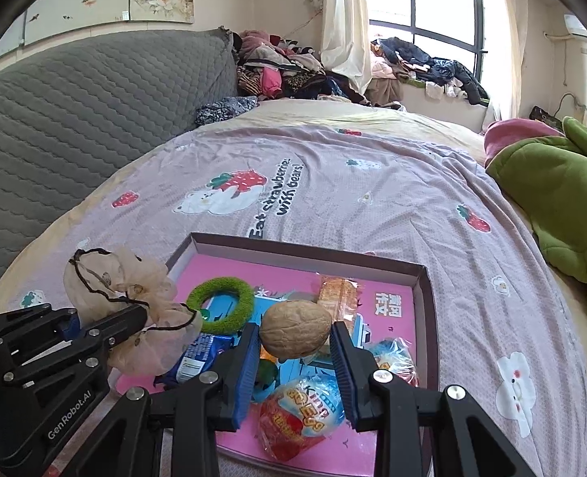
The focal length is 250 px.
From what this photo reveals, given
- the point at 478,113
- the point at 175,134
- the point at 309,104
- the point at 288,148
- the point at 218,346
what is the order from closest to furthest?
the point at 218,346 → the point at 288,148 → the point at 175,134 → the point at 309,104 → the point at 478,113

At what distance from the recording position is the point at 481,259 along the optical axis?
289 mm

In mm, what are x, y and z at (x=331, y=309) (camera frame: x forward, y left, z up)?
(221, -35, -64)

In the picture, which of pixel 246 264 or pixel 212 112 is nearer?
pixel 246 264

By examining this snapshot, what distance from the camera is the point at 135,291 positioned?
0.472 ft

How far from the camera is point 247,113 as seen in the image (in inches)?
42.49

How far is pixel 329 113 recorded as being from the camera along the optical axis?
3.381ft

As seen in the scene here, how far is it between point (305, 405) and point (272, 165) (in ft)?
1.529

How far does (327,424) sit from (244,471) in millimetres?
84

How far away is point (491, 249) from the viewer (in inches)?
12.06

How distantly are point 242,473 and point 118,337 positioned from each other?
0.141 meters

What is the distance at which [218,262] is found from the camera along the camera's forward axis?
0.308 metres

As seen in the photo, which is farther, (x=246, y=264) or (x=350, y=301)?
(x=246, y=264)

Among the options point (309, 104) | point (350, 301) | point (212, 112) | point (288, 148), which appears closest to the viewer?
point (350, 301)

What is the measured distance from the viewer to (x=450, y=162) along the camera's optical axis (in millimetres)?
538

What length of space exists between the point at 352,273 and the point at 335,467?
8.04 inches

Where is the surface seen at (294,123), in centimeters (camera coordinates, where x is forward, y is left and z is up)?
(85.7, -0.4, 42.8)

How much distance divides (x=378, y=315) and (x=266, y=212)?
0.757 ft

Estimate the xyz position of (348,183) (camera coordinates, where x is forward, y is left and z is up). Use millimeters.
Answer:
(450, -101, 104)

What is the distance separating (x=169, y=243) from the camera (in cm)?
34.1

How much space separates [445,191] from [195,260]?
1.515 ft

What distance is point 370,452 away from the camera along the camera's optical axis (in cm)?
13.6

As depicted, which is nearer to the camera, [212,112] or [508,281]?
[508,281]
